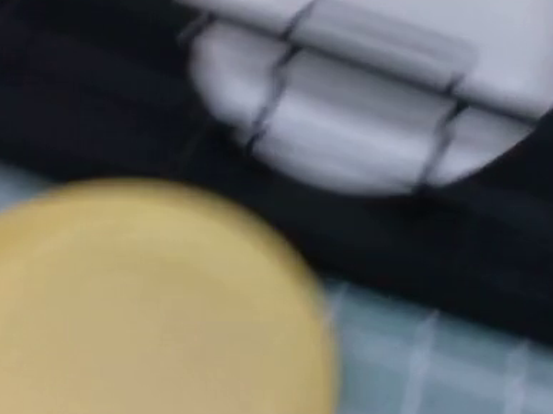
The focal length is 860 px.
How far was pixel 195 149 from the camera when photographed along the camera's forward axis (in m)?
0.461

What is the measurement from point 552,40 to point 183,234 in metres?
0.206

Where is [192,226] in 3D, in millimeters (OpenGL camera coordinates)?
(-42, -10, -436)

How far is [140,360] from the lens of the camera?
398 mm

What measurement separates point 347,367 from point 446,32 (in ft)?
0.579

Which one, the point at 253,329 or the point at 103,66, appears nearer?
the point at 253,329

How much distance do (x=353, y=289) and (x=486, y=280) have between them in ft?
0.226

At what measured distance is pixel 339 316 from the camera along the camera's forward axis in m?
0.431

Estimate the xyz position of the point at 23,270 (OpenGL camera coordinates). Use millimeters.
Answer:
(-118, -30, -416)

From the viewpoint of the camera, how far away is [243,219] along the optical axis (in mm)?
440

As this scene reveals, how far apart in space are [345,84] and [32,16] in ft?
0.653

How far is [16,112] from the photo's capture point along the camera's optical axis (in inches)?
18.34

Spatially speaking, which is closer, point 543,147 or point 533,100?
point 533,100

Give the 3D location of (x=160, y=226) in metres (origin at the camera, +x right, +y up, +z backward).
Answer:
(-0.058, -0.010, -0.437)

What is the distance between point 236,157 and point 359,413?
148 millimetres

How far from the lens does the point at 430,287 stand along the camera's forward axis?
44.0 cm

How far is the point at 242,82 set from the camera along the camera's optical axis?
17.27 inches

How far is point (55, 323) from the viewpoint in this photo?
1.323 ft

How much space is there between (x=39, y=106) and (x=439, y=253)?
0.226 m

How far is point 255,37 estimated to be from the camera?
42.5cm

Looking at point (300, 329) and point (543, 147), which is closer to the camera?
point (300, 329)
